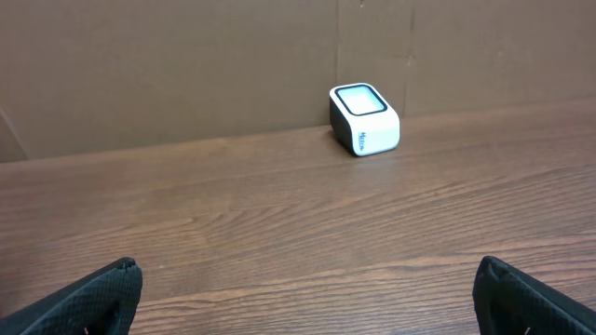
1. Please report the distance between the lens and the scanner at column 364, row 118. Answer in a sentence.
Its depth is about 49.1 centimeters.
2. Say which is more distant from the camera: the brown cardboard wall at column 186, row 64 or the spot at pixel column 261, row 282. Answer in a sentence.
I think the brown cardboard wall at column 186, row 64.
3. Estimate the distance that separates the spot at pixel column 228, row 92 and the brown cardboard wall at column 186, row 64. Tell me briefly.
Roughly 8.9 centimeters.
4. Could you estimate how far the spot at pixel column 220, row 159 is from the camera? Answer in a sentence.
It's 53.3 centimeters away.
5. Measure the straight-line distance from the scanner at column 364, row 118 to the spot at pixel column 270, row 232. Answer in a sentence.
I get 24.6 centimeters.
